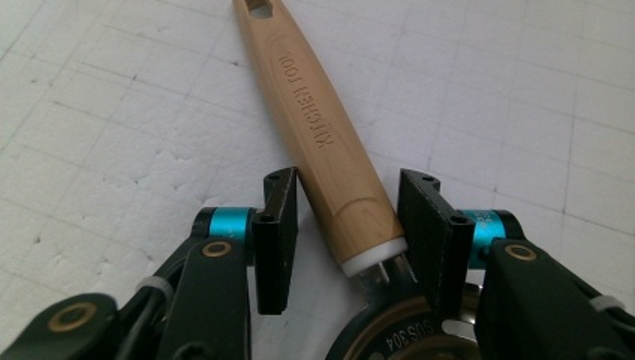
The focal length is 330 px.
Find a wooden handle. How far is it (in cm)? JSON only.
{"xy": [346, 197], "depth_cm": 9.4}
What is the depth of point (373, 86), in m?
0.126
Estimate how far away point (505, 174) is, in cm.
11.5
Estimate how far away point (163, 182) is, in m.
0.114
